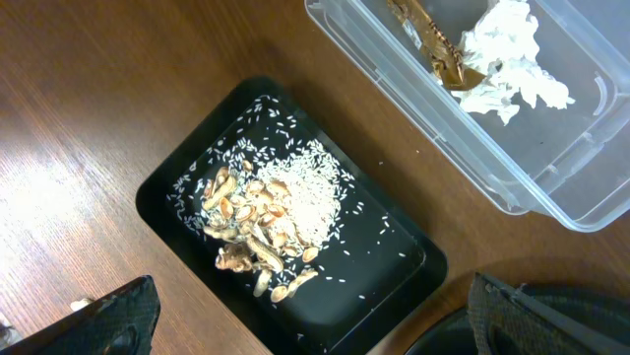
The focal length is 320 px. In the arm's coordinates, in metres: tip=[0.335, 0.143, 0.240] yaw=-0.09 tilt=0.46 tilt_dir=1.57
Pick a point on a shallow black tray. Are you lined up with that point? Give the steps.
Shallow black tray: pixel (395, 266)
Spot straight below the gripper: (325, 212)
Offset right in the picture ≈ 0.074 m
Offset up in the picture ≈ -0.057 m
Picture right, in the arm's axes = (cos(yaw), sin(yaw)) = (cos(-0.09), sin(-0.09)) = (0.996, -0.090)
Picture up, in the arm's axes = (-sin(yaw), cos(yaw)) = (0.090, 0.996)
Move = offset right × picture right + offset up × picture up = 0.074 × (0.996, -0.090) + (-0.057) × (0.090, 0.996) = (0.069, -0.063) m
New position = tip + move = (0.335, 0.143) + (0.069, -0.063) = (0.404, 0.080) m
Distance to move = √(0.069² + (-0.063)²) = 0.093 m
Lined up (within 0.02 m)? 0.093 ≥ 0.02, so no
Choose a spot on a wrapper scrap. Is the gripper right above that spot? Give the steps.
Wrapper scrap: pixel (432, 49)
Spot straight below the gripper: (325, 212)
Offset right in the picture ≈ 0.100 m
Offset up in the picture ≈ 0.158 m
Picture right, in the arm's axes = (cos(yaw), sin(yaw)) = (cos(-0.09), sin(-0.09)) = (0.996, -0.090)
Picture up, in the arm's axes = (-sin(yaw), cos(yaw)) = (0.090, 0.996)
Move = offset right × picture right + offset up × picture up = 0.100 × (0.996, -0.090) + 0.158 × (0.090, 0.996) = (0.114, 0.148) m
New position = tip + move = (0.335, 0.143) + (0.114, 0.148) = (0.449, 0.291) m
Distance to move = √(0.114² + 0.148²) = 0.187 m
Lined up (within 0.02 m)? 0.187 ≥ 0.02, so no
